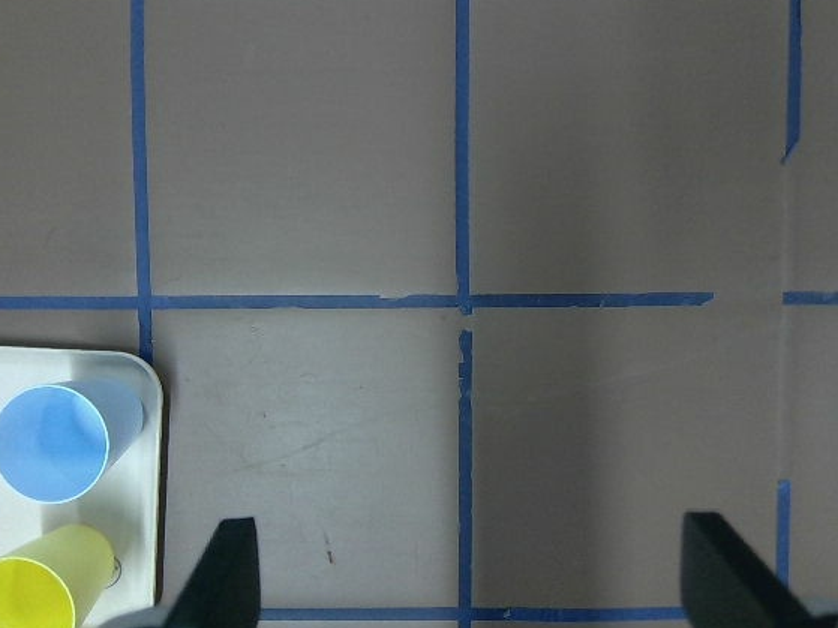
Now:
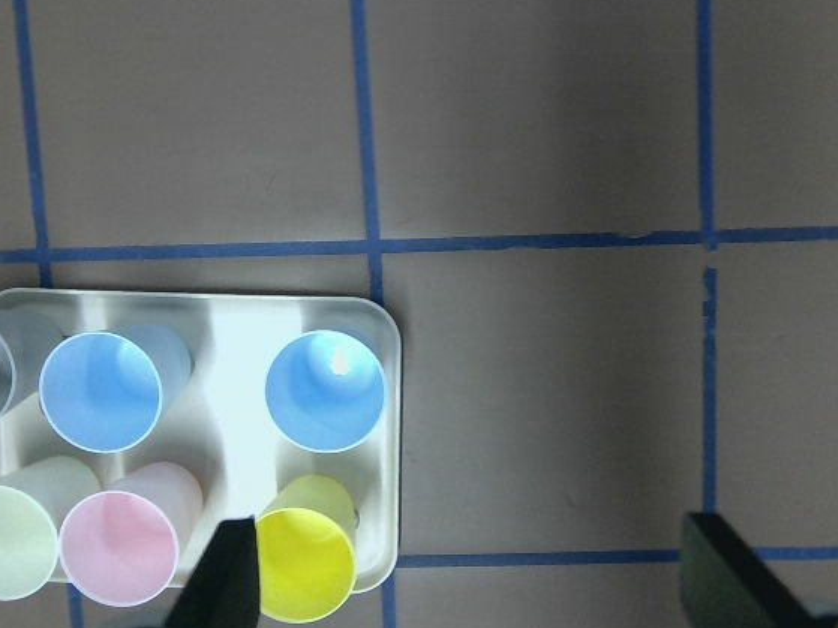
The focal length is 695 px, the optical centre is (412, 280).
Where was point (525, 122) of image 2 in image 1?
[290, 188]
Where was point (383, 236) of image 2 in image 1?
[154, 292]
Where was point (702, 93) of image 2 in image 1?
[456, 166]
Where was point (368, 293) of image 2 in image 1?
[137, 347]
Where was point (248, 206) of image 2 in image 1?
[24, 260]
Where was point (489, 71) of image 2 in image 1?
[256, 140]
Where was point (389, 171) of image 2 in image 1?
[160, 231]
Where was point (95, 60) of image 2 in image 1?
out of view
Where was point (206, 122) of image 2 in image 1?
out of view
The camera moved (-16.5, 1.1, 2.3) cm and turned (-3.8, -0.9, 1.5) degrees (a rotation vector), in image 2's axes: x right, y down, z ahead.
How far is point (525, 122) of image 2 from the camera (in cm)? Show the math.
In image 1: (290, 188)
Lens distortion: small
Without the rotation = (290, 188) rotated by (3.8, 0.9, -1.5) degrees = (297, 144)
Shift in x = 297 - 525 = -228 px
Pixels from centre = 297 - 412 = -115 px
Depth = (focal length * move right - pixels from centre * move ahead) / shift = (695 * (-16.5) - (-115) * 2.3) / (-228) = (-11467.5 - (-264.5)) / (-228) = -11203 / (-228) = 49.1 cm
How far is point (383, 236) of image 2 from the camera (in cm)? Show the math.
In image 1: (154, 292)
Lens distortion: small
Without the rotation = (154, 292) rotated by (3.8, 0.9, -1.5) degrees = (166, 253)
Shift in x = 166 - 383 = -217 px
Pixels from centre = 166 - 412 = -246 px
Depth = (focal length * move right - pixels from centre * move ahead) / shift = (695 * (-16.5) - (-246) * 2.3) / (-217) = (-11467.5 - (-565.8)) / (-217) = -10901.7 / (-217) = 50.2 cm
